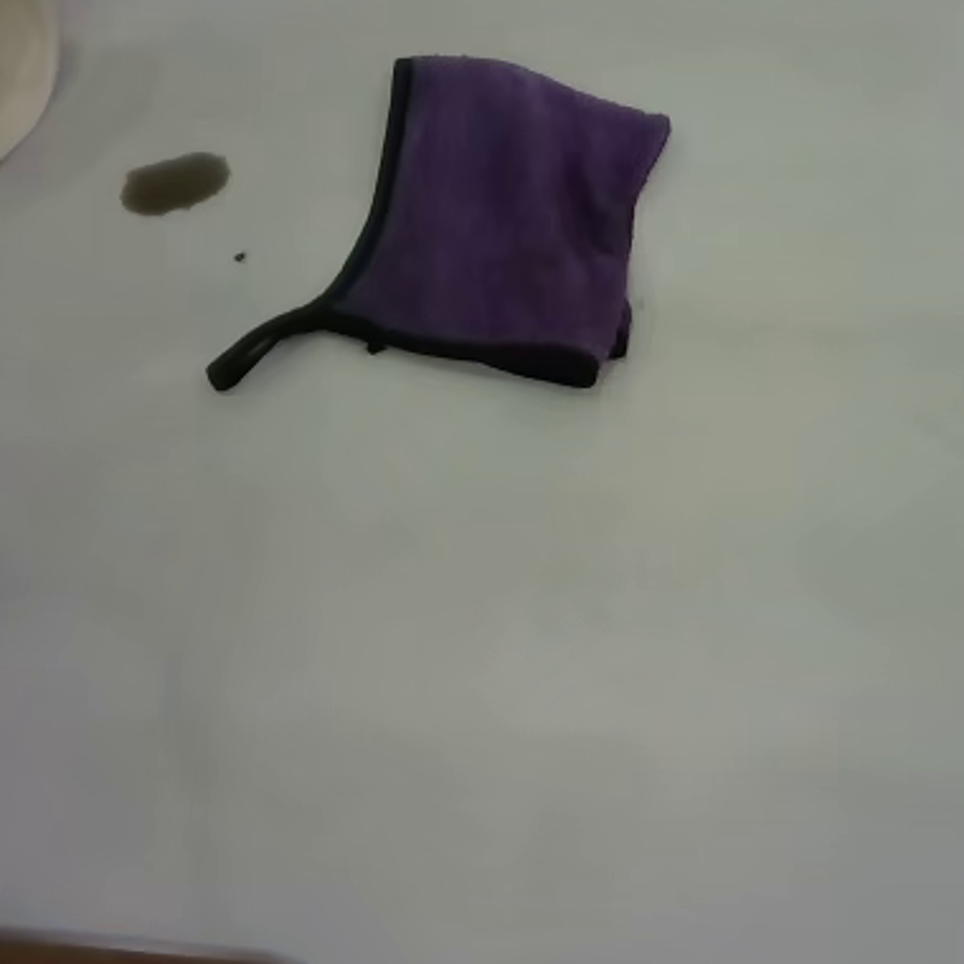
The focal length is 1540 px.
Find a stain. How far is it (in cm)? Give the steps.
Pixel: (161, 188)
Edge pixels: (121, 199), (229, 169)
Size in the image = √((229 − 121)² + (199 − 169)²) = 112 px
Real size ≈ 4.2 cm
Depth = focal length × real size ÷ size in the image = 1540 × 4.2 ÷ 112 = 57.8 cm
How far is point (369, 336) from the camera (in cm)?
55.1
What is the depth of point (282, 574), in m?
0.510
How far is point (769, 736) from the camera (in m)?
0.474
